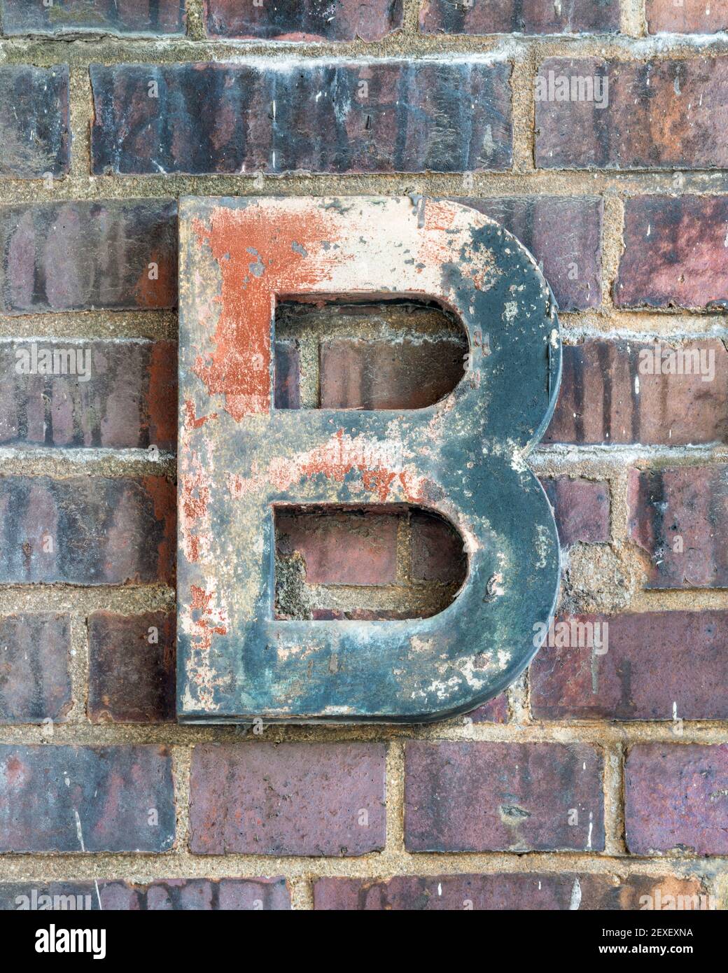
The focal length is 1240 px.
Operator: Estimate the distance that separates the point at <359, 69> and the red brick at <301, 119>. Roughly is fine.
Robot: Approx. 0.04 m.
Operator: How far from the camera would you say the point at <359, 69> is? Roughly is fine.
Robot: Approx. 0.66 m.
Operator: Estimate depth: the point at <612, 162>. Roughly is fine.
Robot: Approx. 0.67 m.
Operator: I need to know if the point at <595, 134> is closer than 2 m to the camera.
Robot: Yes.
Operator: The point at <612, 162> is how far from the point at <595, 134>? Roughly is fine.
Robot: Approx. 0.02 m.
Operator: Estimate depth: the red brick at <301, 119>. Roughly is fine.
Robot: Approx. 0.67 m.
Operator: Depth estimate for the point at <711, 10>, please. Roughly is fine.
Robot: Approx. 0.67 m.
